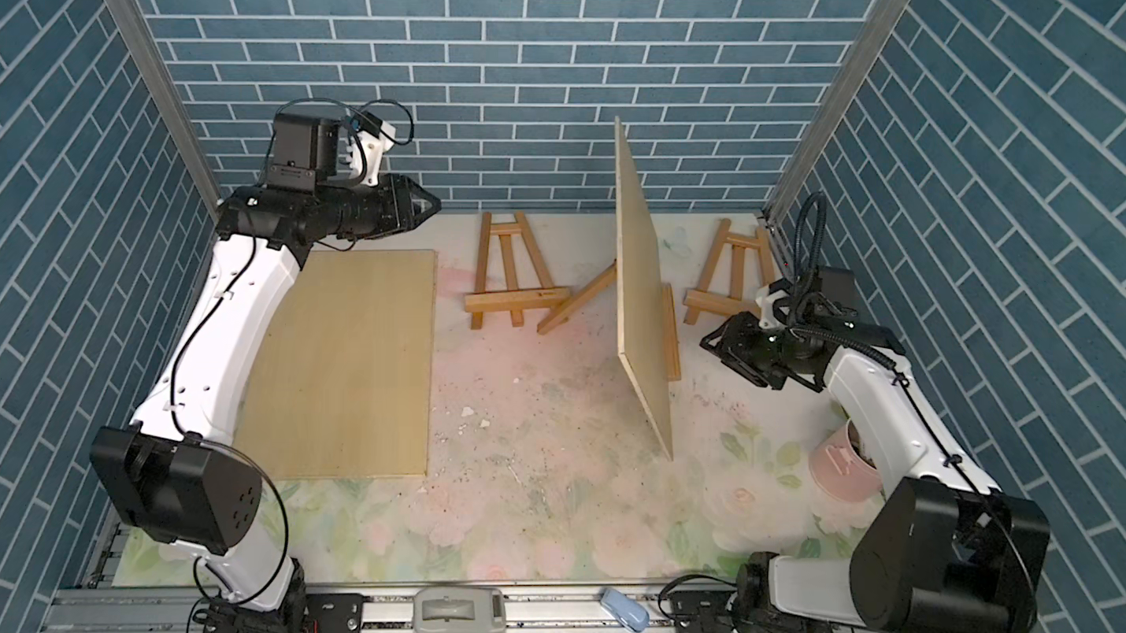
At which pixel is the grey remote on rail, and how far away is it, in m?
(445, 618), 0.719 m
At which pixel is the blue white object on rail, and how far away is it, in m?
(633, 614), 0.744 m
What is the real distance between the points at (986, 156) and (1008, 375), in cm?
28.1
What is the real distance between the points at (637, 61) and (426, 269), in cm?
53.6
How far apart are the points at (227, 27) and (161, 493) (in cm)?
76.4
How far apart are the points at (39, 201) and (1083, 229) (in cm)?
122.8
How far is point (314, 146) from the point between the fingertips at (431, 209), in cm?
20.5
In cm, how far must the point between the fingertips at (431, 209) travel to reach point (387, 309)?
35.7
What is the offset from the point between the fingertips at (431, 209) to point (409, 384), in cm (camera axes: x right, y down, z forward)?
-5.5, 27.4, 22.2
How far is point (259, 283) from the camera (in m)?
0.496
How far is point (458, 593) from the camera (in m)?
0.752
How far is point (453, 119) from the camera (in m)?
1.090
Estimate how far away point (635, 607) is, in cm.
74.7
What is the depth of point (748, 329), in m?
0.776
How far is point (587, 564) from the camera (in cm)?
80.3
